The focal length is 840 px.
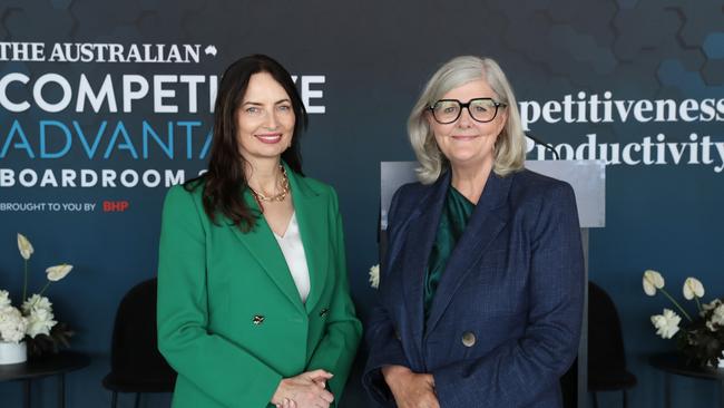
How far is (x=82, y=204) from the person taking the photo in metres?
4.26

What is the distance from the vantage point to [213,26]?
422 cm

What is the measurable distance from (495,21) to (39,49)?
231 centimetres

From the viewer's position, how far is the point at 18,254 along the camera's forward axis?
4246 millimetres

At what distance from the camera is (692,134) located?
4320 mm

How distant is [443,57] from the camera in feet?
14.1

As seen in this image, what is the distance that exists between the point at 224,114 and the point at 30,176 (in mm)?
2439

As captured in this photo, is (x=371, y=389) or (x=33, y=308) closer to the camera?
(x=371, y=389)

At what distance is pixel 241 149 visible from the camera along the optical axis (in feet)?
7.36

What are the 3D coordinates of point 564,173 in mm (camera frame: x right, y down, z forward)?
(577, -87, 2387)

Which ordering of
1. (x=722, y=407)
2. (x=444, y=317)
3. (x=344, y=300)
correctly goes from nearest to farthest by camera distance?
(x=444, y=317)
(x=344, y=300)
(x=722, y=407)

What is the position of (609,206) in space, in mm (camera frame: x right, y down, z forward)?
(1289, 14, 4348)

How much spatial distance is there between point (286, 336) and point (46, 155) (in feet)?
8.39

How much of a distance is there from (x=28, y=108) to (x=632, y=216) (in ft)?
10.3

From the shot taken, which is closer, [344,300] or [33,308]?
[344,300]

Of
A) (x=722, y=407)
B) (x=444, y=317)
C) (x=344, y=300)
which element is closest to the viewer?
(x=444, y=317)

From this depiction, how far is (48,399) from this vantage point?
4.32 metres

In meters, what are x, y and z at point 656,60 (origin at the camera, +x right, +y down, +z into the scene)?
(1.52, -0.74, 4.30)

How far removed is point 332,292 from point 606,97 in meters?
2.50

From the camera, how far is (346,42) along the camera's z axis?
429 centimetres

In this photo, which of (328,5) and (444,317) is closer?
(444,317)

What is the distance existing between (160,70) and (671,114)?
103 inches

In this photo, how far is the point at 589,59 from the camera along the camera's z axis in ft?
14.1
